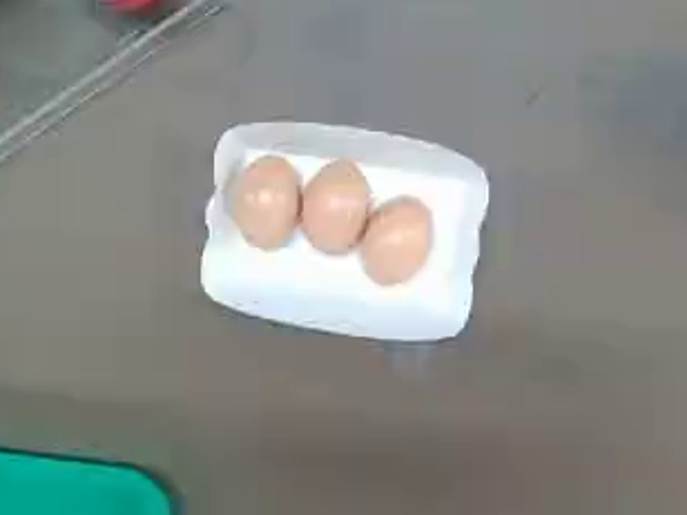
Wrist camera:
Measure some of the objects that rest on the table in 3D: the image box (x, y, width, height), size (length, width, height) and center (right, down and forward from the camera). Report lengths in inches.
- white egg tray: [201, 123, 287, 218], [6.9, 5.1, 1.0], [0.0, -0.7, 22.1] in

